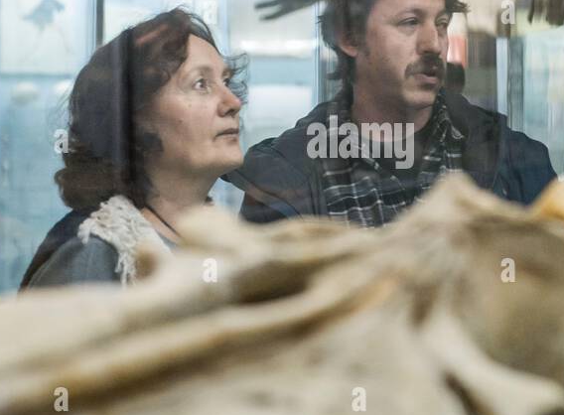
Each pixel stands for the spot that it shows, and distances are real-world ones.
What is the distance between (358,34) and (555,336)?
115 centimetres

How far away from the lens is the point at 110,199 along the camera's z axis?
176 cm

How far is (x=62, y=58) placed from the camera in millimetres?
1873

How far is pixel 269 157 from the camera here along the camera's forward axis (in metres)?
1.86

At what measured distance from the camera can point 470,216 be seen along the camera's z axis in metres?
0.81

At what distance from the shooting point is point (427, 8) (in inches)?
75.9

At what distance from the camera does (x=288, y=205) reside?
71.4 inches

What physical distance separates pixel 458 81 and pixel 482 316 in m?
1.16

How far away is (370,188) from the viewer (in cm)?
181

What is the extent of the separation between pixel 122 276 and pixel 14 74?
460 millimetres

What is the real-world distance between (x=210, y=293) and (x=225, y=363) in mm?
56

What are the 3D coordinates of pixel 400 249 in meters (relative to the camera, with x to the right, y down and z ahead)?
(0.09, 0.03, 0.81)

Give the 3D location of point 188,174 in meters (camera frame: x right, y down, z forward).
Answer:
(-0.16, -0.06, 1.78)

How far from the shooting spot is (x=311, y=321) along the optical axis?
752 mm

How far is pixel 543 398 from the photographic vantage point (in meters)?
0.71

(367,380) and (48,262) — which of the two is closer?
(367,380)

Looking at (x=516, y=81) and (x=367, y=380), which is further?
(x=516, y=81)

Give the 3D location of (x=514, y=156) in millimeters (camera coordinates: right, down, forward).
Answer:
(440, -97, 1917)

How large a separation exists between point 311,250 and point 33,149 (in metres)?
1.12

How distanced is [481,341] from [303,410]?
181 mm
